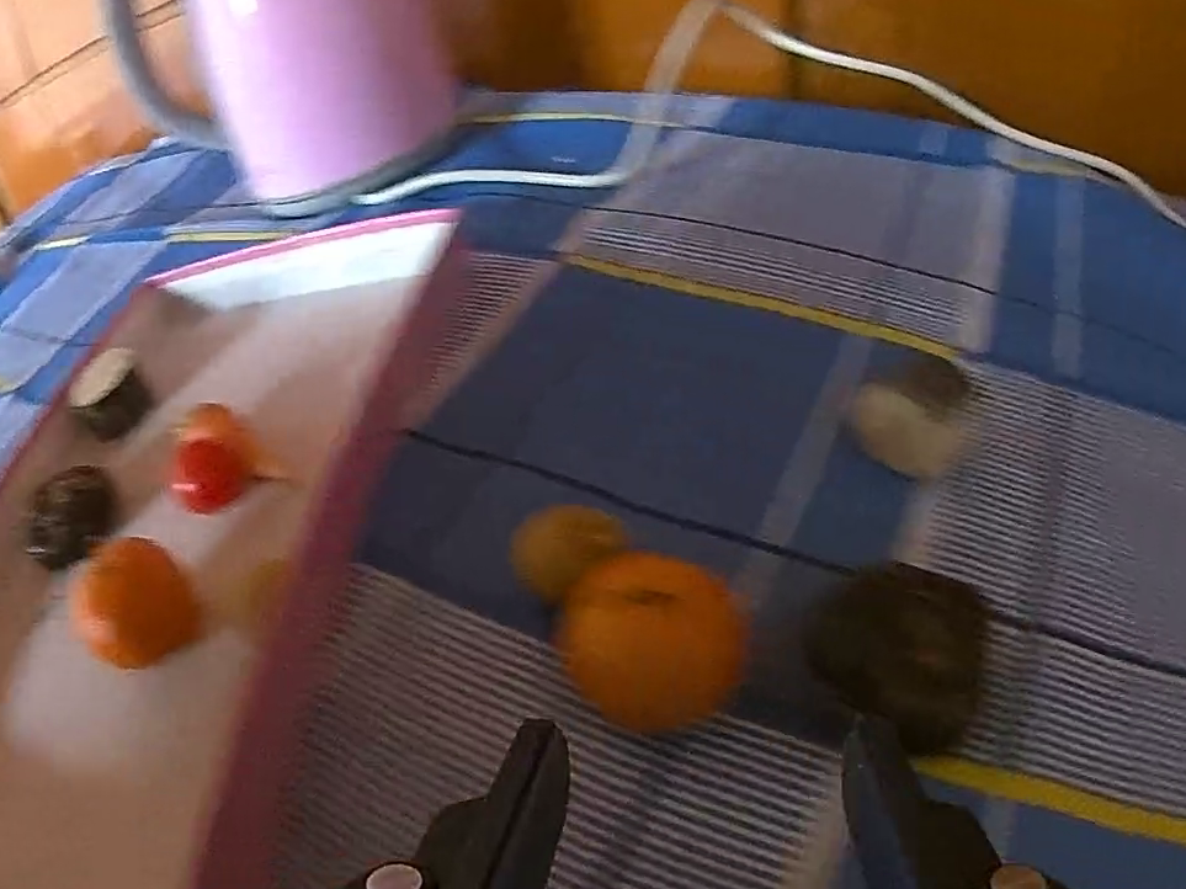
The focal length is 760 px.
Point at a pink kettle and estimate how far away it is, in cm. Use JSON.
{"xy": [326, 73], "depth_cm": 31.7}
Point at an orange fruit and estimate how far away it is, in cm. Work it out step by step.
Position in the image: (648, 634)
Endpoints: (560, 621), (742, 666)
Apparent span = √((742 − 560)² + (666 − 621)²) = 187 px
Physical span ≈ 4.2 cm
Depth = focal length × physical span ÷ apparent span = 760 × 4.2 ÷ 187 = 17.1 cm
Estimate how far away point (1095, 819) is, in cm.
15.4
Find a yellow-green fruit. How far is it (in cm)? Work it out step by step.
Position in the image: (559, 539)
Endpoints: (520, 580), (602, 512)
Apparent span = √((602 − 520)² + (580 − 512)²) = 107 px
Physical span ≈ 2.8 cm
Depth = focal length × physical span ÷ apparent span = 760 × 2.8 ÷ 107 = 19.9 cm
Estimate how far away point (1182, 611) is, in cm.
19.0
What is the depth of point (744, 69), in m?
0.420
